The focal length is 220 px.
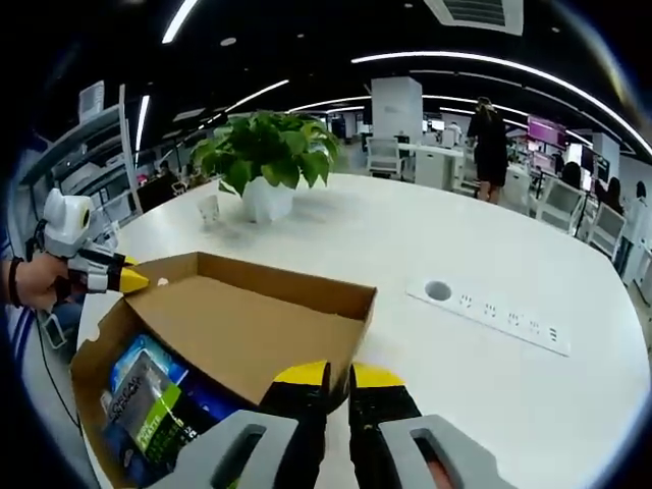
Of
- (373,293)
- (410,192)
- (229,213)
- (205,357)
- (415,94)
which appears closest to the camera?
(205,357)

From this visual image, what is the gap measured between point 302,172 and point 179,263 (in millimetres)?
347

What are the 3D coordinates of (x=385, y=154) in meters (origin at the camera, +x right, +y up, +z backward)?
(0.714, 1.531, -2.757)

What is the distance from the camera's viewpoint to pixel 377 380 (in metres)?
0.08

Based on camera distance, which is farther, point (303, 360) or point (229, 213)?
point (229, 213)

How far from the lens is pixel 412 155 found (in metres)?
2.81

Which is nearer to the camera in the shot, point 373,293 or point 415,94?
point 373,293

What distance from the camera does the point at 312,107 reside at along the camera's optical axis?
4.95m

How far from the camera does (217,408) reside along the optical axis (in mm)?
109

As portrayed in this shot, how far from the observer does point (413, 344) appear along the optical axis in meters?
0.23

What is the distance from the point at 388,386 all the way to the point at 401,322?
190 millimetres

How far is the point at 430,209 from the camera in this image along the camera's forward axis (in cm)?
56.8

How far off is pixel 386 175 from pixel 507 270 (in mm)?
2921

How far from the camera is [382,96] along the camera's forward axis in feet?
13.64

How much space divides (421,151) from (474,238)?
259.8 cm

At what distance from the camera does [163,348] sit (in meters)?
0.16

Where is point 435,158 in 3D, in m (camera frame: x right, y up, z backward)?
(1.309, 1.351, -2.379)

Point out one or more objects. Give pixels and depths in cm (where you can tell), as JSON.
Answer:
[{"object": "socket strip", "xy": [489, 310], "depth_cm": 25.0}, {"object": "pouch", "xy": [151, 409]}, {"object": "lid", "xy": [245, 326], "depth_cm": 19.3}, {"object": "potted green plant", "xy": [271, 153], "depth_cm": 41.7}]
